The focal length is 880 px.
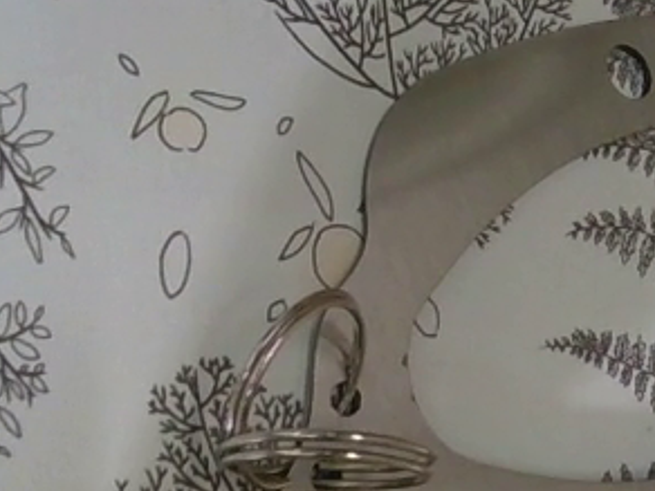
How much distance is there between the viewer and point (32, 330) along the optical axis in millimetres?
92

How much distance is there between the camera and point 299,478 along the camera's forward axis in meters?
0.103

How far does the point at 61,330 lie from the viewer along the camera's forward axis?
93mm

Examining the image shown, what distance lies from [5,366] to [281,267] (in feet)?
0.116

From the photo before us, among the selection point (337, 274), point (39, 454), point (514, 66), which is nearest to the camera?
point (39, 454)

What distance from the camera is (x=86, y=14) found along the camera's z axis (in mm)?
103

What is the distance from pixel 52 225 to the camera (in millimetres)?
95

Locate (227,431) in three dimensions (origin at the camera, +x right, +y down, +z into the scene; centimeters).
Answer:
(-1.2, 2.2, 10.0)

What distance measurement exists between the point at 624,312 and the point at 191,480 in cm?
7.3

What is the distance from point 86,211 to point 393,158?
0.043m

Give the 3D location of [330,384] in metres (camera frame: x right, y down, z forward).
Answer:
(0.000, 0.017, 0.108)

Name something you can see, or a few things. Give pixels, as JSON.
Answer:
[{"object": "keyring", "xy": [326, 460]}]

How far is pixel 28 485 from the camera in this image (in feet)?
0.287

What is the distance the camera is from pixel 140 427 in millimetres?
95

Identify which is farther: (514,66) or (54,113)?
(514,66)

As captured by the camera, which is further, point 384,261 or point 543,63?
point 543,63

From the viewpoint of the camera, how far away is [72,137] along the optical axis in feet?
0.325

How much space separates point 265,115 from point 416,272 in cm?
2.8
